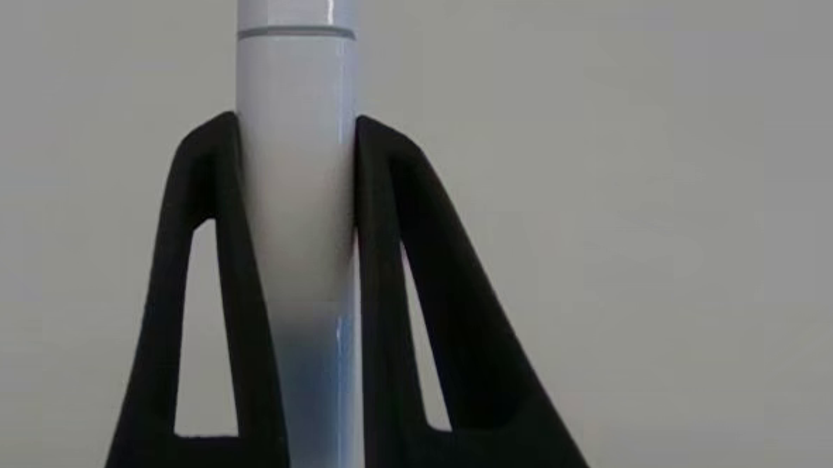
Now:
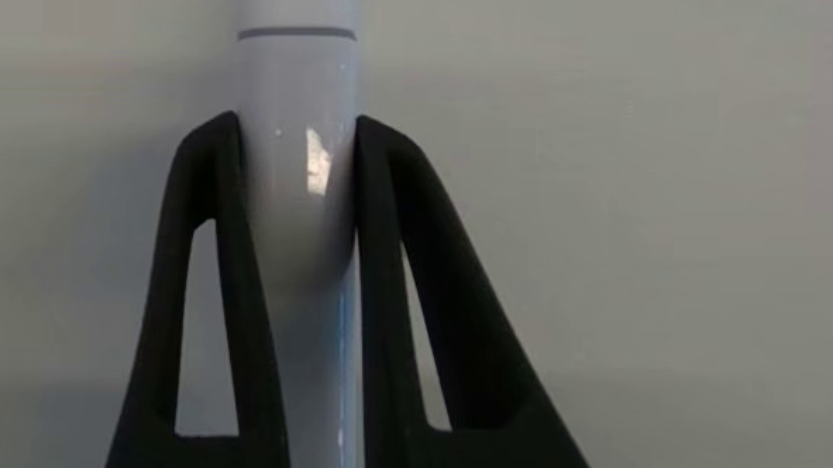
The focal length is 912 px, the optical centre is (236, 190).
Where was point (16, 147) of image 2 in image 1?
out of view
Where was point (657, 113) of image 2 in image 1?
[40, 234]
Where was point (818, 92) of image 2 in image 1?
[105, 224]
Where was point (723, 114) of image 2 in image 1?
[67, 234]
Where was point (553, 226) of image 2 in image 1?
out of view
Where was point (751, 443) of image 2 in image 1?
[77, 371]
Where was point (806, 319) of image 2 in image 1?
[100, 317]
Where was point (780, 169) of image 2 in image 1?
[89, 255]
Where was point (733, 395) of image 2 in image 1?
[69, 350]
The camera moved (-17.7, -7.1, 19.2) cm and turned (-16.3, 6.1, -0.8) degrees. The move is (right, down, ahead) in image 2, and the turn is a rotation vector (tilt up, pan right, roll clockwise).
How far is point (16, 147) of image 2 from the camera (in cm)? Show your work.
In image 1: out of view, so can't triangulate
Depth by eye ≈ 14.1 cm
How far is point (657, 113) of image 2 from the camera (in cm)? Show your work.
In image 1: (40, 234)
Lens distortion: small
Corrected for the turn = (40, 234) rotated by (16.3, -6.1, 0.8) degrees = (-71, -36)
Parallax in x = -71 - 657 = -728 px
Pixels from centre = -71 - 236 = -307 px
Depth = (focal length × move right - pixels from centre × move ahead) / parallax = (912 × (-17.7) - (-307) × 19.2) / (-728) = (-16142.4 - (-5894.4)) / (-728) = -10248 / (-728) = 14.1 cm
